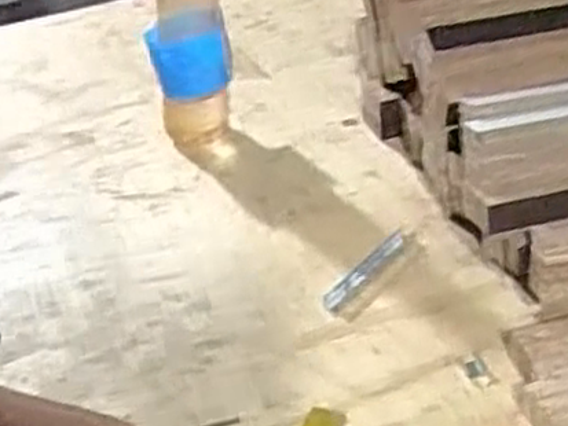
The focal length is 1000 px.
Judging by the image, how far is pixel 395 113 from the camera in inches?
30.14

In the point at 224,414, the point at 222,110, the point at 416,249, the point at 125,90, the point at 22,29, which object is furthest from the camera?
the point at 22,29

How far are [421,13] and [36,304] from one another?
33.3 centimetres

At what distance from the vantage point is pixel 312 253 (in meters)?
0.669

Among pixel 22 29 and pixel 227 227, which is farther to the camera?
pixel 22 29

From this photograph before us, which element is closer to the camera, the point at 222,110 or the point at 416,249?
the point at 416,249

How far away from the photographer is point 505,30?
0.659m

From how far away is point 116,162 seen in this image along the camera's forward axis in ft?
2.607

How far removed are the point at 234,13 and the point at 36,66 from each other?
8.00 inches

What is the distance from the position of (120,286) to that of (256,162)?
170mm

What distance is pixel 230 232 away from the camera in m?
0.704

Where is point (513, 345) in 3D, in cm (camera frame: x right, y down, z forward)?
(13.2, 7.7, 57.3)

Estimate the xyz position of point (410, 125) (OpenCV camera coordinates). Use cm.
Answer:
(9.6, -6.7, 76.0)

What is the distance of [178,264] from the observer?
67.9cm

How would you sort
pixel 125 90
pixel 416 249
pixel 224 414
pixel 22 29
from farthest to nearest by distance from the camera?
pixel 22 29, pixel 125 90, pixel 416 249, pixel 224 414

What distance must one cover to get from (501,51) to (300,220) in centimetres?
18.5

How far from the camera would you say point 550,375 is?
0.530 m

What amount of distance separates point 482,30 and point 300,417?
11.11 inches

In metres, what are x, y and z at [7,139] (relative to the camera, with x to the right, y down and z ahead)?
(-0.227, -0.061, 0.850)

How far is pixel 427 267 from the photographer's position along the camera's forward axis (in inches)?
25.62

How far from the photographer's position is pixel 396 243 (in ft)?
2.185

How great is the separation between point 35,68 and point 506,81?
1.612 ft

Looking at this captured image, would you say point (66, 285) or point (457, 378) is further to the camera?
point (66, 285)
